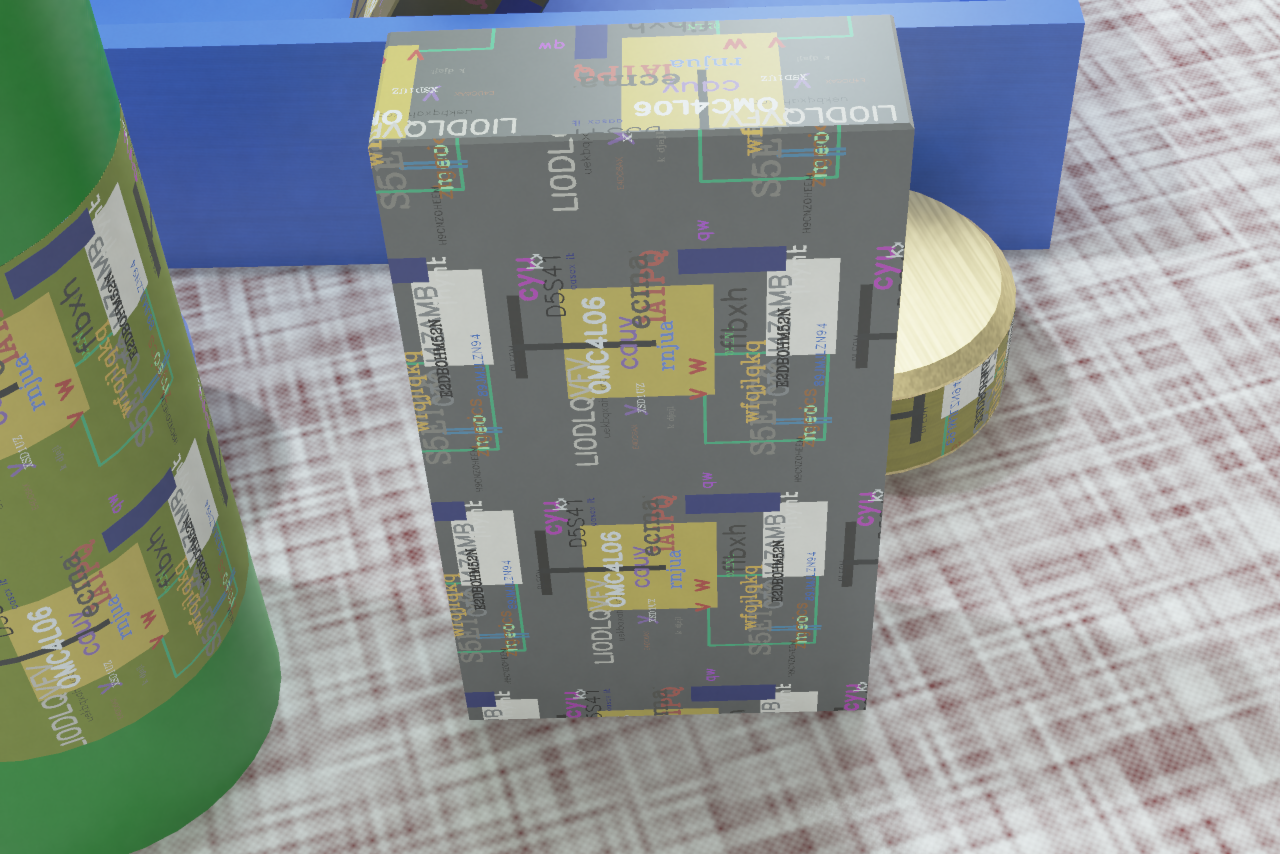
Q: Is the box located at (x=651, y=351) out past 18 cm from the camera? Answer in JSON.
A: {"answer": true}
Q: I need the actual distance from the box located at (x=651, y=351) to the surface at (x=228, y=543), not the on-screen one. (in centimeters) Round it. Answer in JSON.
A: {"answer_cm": 11}
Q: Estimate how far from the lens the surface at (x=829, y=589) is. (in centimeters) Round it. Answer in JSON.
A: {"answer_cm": 38}
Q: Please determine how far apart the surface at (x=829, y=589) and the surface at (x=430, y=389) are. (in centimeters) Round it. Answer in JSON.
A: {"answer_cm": 10}
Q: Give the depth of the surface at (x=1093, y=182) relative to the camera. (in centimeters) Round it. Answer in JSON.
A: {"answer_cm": 54}
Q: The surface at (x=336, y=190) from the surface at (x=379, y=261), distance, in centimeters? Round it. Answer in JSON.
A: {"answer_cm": 3}
